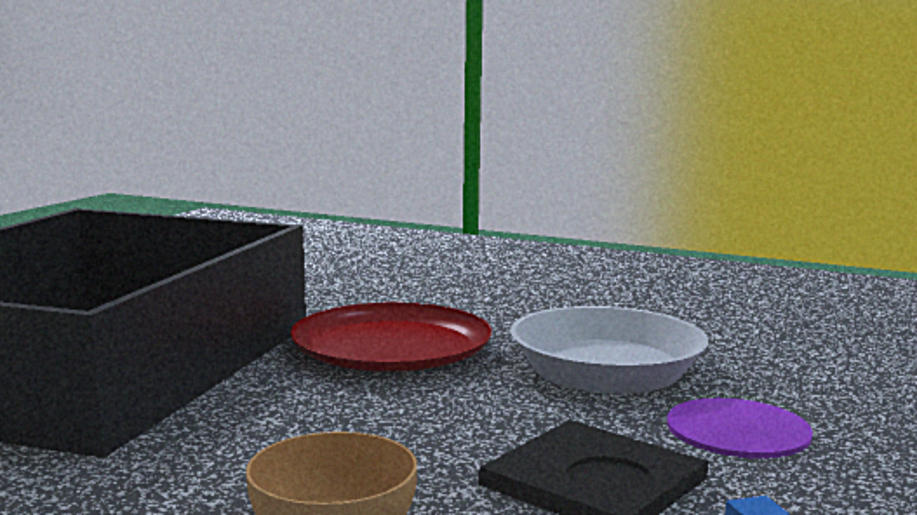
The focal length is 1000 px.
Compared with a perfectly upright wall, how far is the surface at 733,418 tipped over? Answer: approx. 90 deg
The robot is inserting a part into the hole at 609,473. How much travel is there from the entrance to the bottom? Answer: approx. 0.3 cm
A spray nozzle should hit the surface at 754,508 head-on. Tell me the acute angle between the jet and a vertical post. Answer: approx. 1 deg
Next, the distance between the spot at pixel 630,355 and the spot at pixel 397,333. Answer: approx. 19.1 cm
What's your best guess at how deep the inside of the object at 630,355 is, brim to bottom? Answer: approx. 2.3 cm
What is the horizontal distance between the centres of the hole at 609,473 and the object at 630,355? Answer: approx. 21.2 cm
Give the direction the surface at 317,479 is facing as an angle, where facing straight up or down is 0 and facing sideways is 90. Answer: approx. 59 deg
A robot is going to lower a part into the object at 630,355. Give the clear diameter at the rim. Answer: approx. 13.9 cm
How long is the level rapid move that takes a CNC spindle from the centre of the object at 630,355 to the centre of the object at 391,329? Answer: approx. 16.9 cm
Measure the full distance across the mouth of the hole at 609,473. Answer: approx. 4.6 cm
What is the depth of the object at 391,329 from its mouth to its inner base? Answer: approx. 1.3 cm
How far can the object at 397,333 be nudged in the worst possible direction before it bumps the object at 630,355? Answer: approx. 2.0 cm
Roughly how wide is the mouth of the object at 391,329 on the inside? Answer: approx. 15.6 cm
